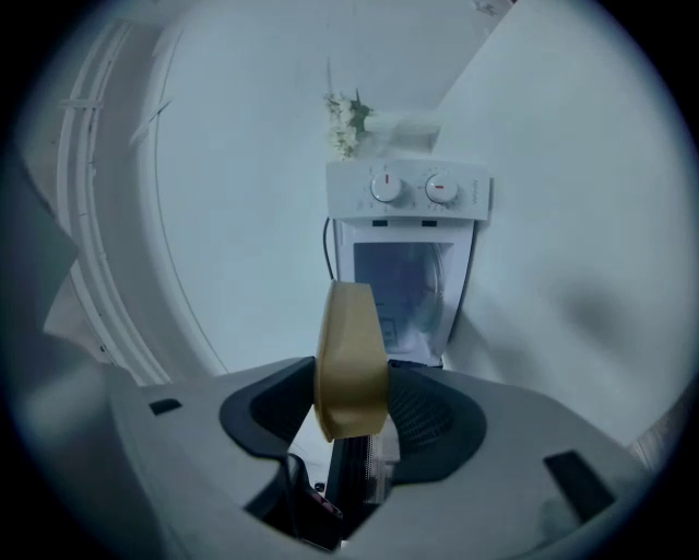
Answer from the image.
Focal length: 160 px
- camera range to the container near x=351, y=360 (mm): 96
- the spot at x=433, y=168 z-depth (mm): 197
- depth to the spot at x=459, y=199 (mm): 206
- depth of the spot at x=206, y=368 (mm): 1355
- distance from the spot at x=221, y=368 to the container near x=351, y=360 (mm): 1906
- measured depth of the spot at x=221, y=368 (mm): 1252
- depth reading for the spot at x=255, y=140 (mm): 480
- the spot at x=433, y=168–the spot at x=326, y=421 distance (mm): 302
